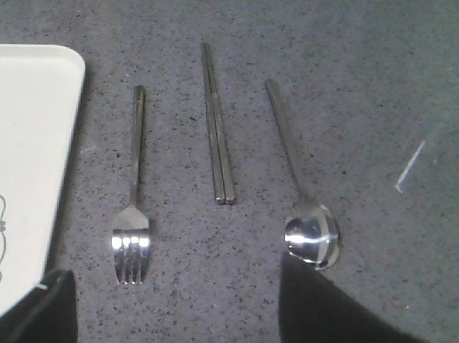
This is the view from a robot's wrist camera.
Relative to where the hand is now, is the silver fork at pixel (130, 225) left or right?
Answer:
Easy: left.
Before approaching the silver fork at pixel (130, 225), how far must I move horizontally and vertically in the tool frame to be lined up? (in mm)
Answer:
Go 33 mm to the left and 65 mm down.
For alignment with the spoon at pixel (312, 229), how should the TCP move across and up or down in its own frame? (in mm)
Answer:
The sideways and vertical offset from the gripper's axis to the spoon at pixel (312, 229) is 91 mm to the right and 66 mm down.
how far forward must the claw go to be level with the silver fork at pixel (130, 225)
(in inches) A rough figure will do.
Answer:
7 in more.
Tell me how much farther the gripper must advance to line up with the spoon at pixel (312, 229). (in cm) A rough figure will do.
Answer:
17 cm ahead.
